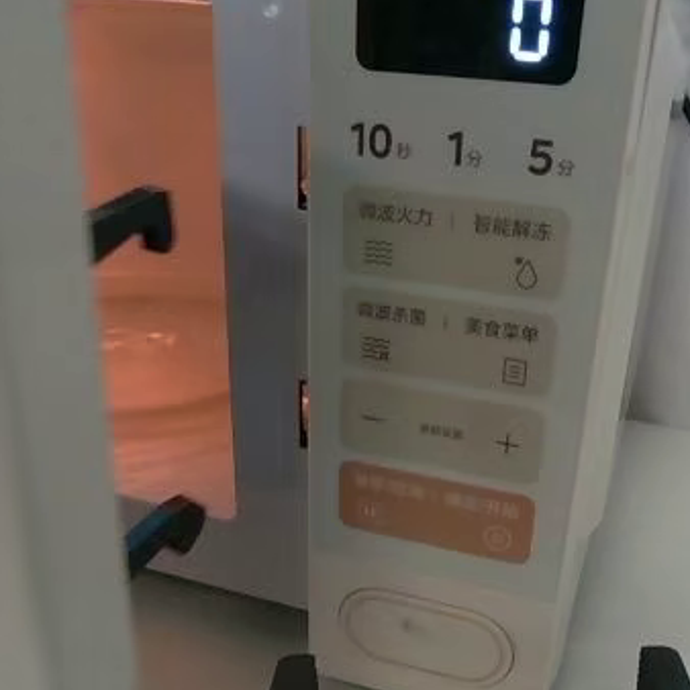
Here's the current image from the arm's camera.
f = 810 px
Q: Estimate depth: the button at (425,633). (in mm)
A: 251 mm
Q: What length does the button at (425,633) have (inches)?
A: 2.2 in
